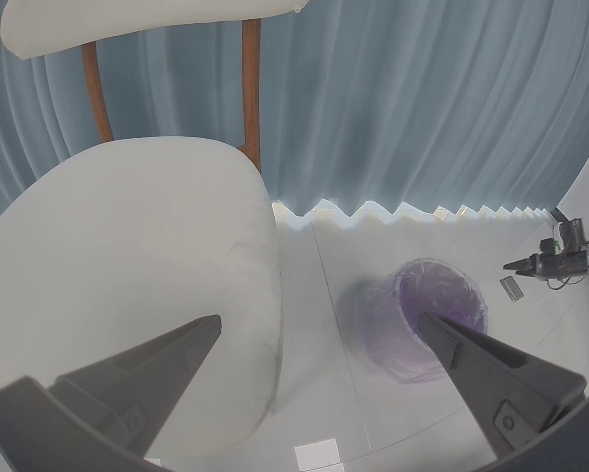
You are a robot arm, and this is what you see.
Q: From the camera, how far is pixel (413, 359)? (in mm) Return JSON.
A: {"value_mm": 334}
Q: Estimate the distance that separates pixel (207, 386) and pixel (430, 363). (in mm) Return JSON.
A: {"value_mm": 394}
Q: Depth estimate for pixel (220, 75), please. (in mm) Return JSON.
A: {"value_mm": 448}
Q: How far is pixel (505, 240) from where the picture was taken? (in mm) Return JSON.
A: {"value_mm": 863}
